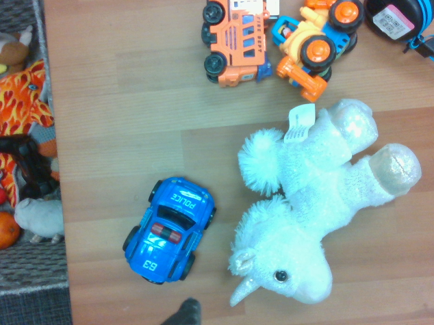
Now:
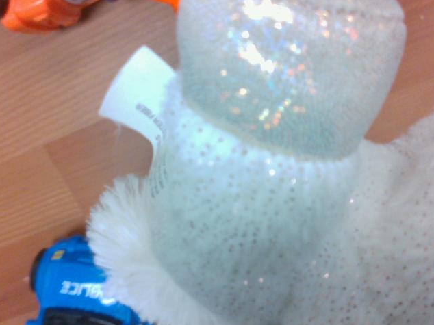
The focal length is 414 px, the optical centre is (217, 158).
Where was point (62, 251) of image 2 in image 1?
[176, 180]
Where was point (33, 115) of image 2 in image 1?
[181, 114]
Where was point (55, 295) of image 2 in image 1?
[171, 197]
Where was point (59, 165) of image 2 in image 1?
[183, 142]
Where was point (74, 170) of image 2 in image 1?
[190, 147]
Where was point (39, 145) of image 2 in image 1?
[178, 129]
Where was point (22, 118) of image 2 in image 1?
[176, 114]
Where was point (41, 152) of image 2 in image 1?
[177, 132]
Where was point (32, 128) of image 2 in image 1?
[178, 120]
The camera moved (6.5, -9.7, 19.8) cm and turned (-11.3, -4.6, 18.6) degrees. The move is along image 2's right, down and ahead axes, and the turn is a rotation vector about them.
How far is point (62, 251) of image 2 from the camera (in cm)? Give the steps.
In image 1: (176, 180)
Lens distortion: small
With the camera's turn undone = (176, 180) rotated by (11.3, 4.6, -18.6) degrees = (205, 106)
Shift in y = 106 − 251 = -145 px
Pixels from centre = 106 − 158 = -52 px
Depth = (focal length × move down − pixels from centre × move ahead) ÷ shift = (414 × (-9.7) − (-52) × 19.8) ÷ (-145) = (-4015.8 − (-1029.6)) ÷ (-145) = -2986.2 ÷ (-145) = 20.6 cm
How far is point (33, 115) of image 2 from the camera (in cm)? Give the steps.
In image 1: (181, 114)
Lens distortion: small
With the camera's turn undone = (181, 114) rotated by (11.3, 4.6, -18.6) degrees = (187, 40)
Shift in x = 187 − 33 = 154 px
Pixels from centre = 187 − 217 = -30 px
Depth = (focal length × move right − pixels from centre × move ahead) ÷ shift = (414 × 6.5 − (-30) × 19.8) ÷ 154 = (2691 − (-594)) ÷ 154 = 3285 ÷ 154 = 21.3 cm
